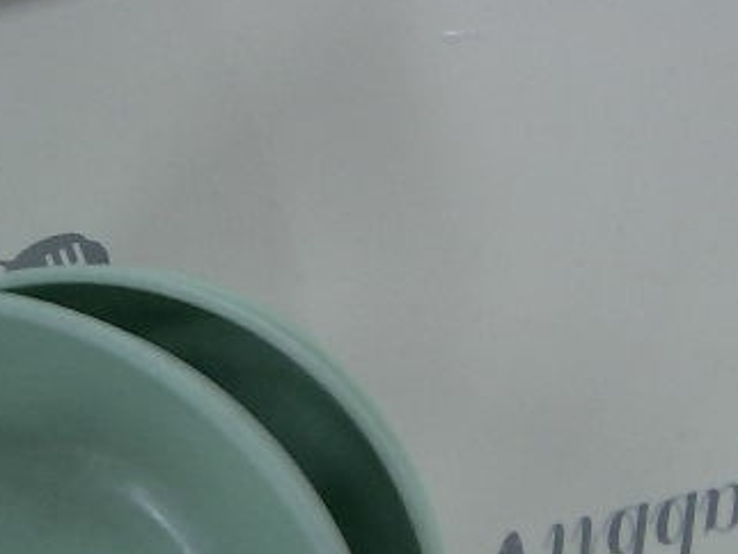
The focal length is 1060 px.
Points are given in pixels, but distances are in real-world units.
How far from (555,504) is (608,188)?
0.076m

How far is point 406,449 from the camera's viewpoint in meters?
0.262

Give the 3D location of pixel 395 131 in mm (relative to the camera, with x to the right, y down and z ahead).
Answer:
(6, -36, 260)

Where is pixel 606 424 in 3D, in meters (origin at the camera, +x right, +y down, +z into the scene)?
(0.056, 0.035, 0.260)

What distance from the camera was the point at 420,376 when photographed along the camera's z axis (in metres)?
0.261

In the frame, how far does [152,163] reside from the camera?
0.262m

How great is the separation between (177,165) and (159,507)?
93mm

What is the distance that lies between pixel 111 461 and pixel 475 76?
0.415 feet

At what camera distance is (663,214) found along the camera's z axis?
0.258 m

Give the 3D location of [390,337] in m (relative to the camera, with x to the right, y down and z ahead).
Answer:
(0.005, 0.015, 0.261)

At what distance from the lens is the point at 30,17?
10.36 inches

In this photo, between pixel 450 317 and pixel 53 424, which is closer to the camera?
pixel 53 424

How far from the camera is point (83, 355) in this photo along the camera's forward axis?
0.185m

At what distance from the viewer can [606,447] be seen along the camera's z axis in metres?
0.260

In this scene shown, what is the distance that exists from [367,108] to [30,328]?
0.111 meters

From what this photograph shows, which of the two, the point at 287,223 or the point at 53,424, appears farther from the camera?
the point at 287,223

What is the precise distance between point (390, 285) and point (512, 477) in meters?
0.054

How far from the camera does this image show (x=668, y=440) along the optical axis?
0.259 metres

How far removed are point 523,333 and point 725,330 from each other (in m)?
0.047

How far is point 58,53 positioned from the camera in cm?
26.3

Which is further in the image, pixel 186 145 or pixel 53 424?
pixel 186 145
